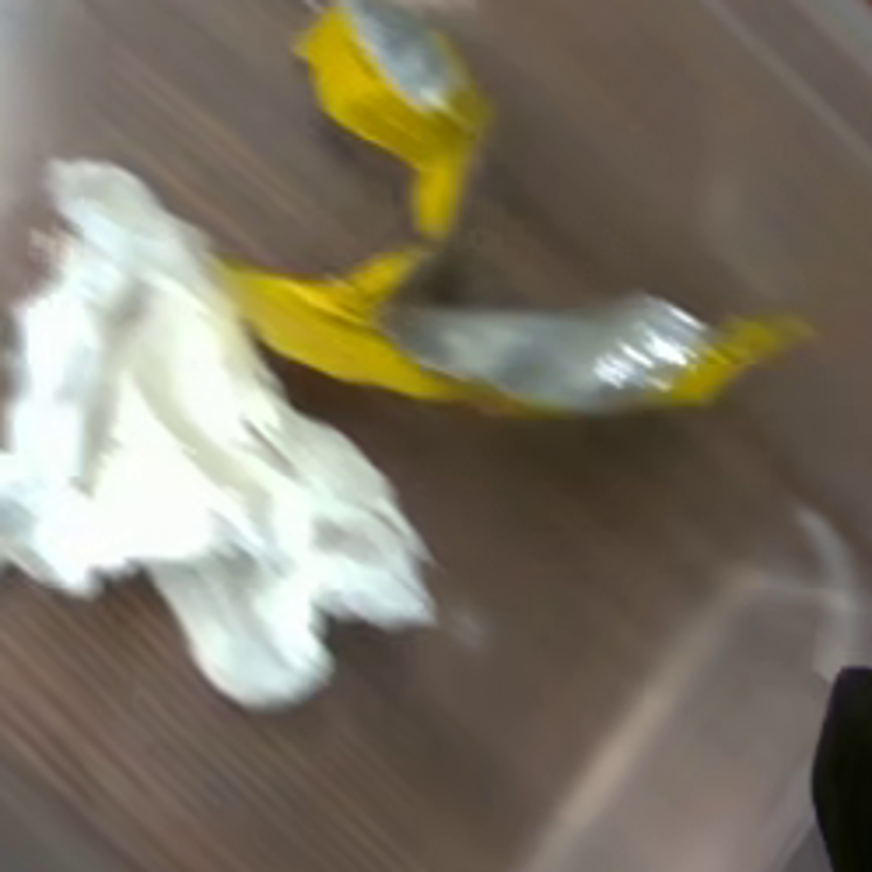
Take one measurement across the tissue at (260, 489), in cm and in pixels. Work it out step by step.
Actual size ~ 8.1 cm
Edge pixels: (13, 373), (421, 565)
Size in the image = sqrt((421 - 13)**2 + (565 - 373)**2) = 451 px
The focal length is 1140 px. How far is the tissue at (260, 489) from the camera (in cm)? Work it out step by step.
Depth = focal length * actual size / size in the image = 1140 * 8.1 / 451 = 20.5 cm
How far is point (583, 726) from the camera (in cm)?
24.5
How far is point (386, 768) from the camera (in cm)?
23.6
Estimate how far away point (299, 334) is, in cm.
19.9
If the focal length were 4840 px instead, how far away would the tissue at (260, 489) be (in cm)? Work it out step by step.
Depth = focal length * actual size / size in the image = 4840 * 8.1 / 451 = 86.9 cm
